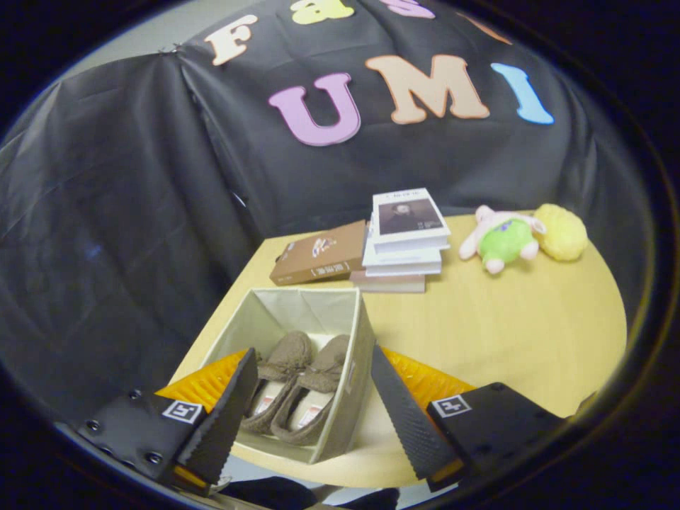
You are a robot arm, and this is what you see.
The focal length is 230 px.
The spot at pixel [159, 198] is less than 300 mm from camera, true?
no
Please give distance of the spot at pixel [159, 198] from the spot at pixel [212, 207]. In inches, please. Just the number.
8.9
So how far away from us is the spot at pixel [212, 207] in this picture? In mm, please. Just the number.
782
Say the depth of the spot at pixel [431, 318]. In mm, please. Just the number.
416
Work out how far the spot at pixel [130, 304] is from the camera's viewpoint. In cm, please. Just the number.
47.3
